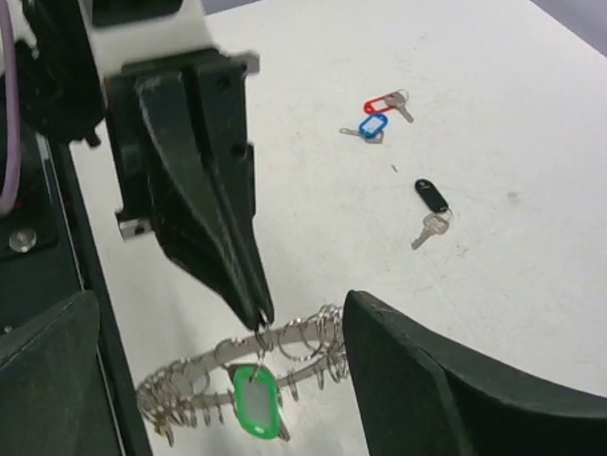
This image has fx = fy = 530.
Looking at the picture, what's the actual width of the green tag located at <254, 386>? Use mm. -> Best guess: 21 millimetres.
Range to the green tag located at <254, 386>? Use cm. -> Looks like 25.9 centimetres.
